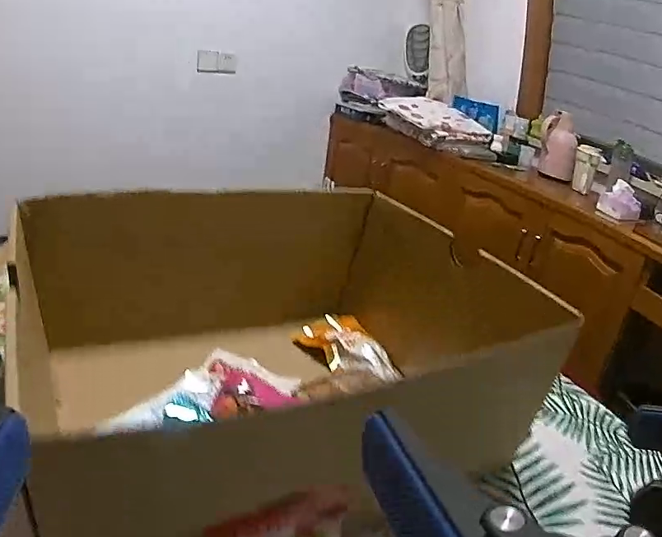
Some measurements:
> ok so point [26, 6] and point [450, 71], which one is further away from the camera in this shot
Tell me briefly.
point [450, 71]
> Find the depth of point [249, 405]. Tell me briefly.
It's 0.30 metres away.
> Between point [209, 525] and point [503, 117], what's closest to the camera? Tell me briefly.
Point [209, 525], by the look of it.
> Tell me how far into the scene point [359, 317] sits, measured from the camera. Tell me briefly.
It's roughly 0.47 metres from the lens.
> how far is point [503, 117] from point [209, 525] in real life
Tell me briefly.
Around 2.12 metres.
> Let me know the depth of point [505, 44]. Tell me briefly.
Its depth is about 1.94 metres.
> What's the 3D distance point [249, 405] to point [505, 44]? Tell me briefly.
Around 2.10 metres, point to point.
